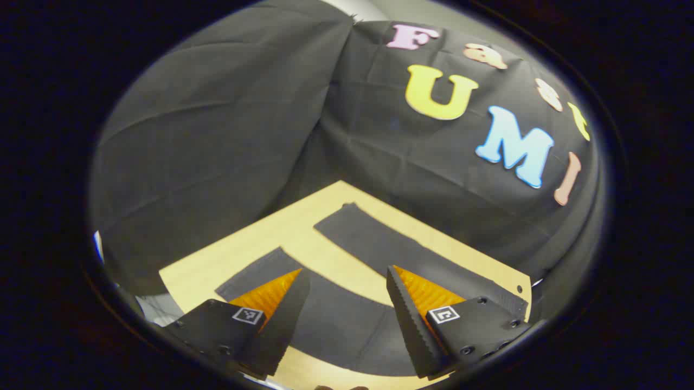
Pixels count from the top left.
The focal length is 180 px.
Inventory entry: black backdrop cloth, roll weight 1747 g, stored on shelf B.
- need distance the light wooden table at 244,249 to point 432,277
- 23.2 inches.
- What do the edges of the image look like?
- The edges are black, with the scene showing inside a rounded fisheye view.
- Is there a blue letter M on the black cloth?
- Yes, there is.
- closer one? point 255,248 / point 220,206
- Point 255,248.
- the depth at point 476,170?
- 26.6 inches.
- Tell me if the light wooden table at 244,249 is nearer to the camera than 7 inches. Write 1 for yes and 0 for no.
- 0
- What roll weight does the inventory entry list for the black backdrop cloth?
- The listed roll weight is 1747 g.
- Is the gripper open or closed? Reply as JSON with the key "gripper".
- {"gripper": "open"}
